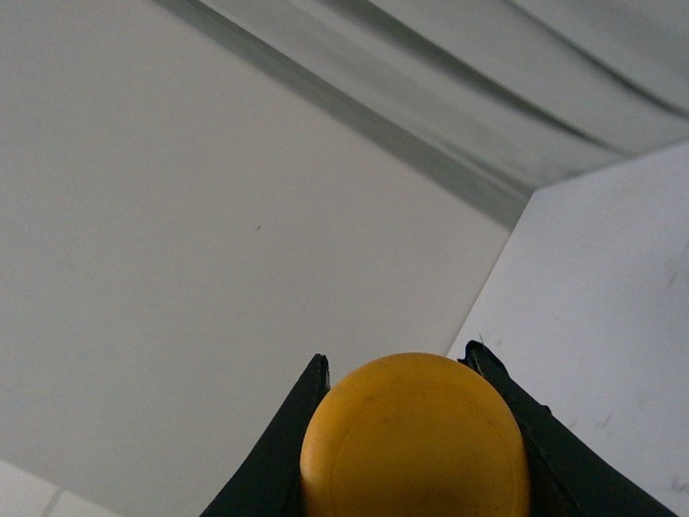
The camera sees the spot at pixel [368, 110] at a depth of 32 in.
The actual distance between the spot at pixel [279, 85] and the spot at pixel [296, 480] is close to 32 in.
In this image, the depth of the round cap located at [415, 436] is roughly 3 in.
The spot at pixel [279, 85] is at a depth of 31 in.
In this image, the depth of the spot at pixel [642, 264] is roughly 19 in.
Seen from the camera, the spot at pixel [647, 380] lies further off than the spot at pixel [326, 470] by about 13 in.
